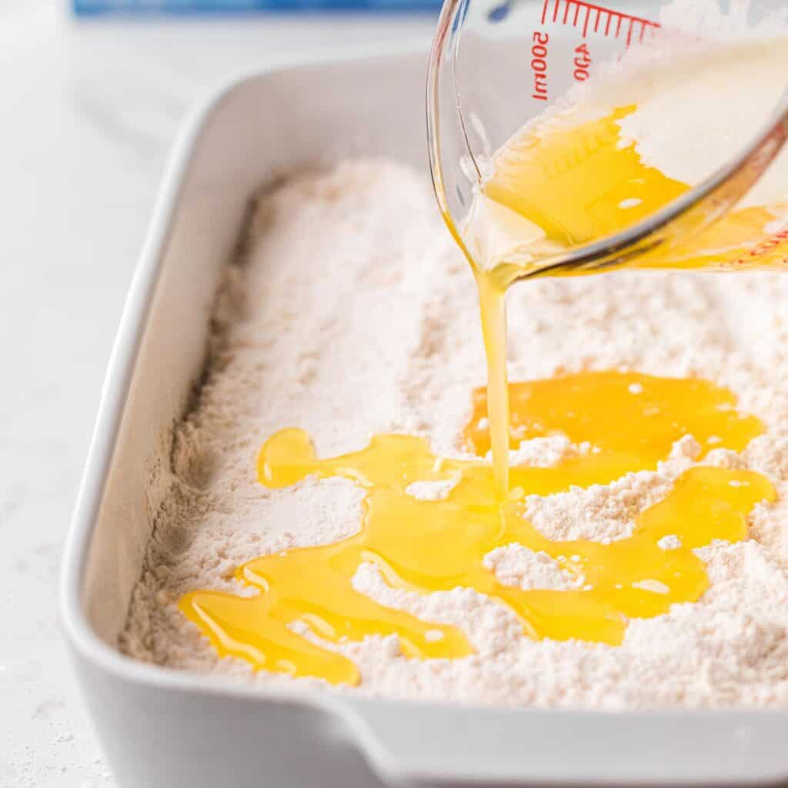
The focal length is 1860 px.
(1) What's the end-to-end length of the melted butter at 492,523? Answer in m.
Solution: 0.155 m
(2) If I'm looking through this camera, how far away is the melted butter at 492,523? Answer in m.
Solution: 0.486 m
